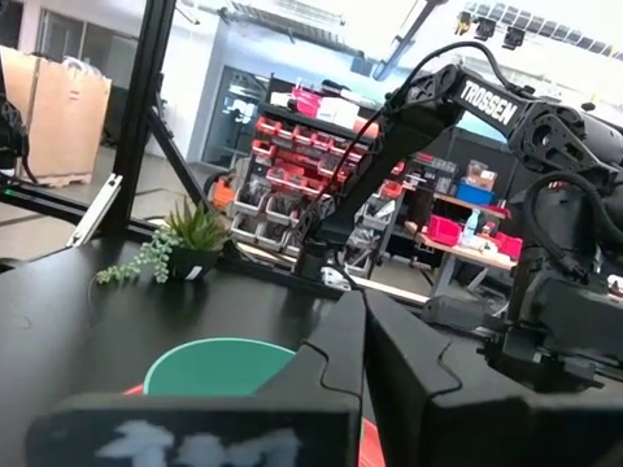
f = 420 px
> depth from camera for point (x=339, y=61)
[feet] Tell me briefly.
Point (x=339, y=61) sits 16.0 feet from the camera.
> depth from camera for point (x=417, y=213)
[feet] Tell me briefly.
Point (x=417, y=213) sits 9.0 feet from the camera.
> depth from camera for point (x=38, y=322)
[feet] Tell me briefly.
Point (x=38, y=322) sits 1.4 feet from the camera.
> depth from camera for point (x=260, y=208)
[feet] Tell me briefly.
Point (x=260, y=208) sits 8.1 feet from the camera.
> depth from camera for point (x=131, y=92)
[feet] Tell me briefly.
Point (x=131, y=92) sits 2.3 feet from the camera.
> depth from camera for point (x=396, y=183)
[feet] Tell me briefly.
Point (x=396, y=183) sits 7.6 feet from the camera.
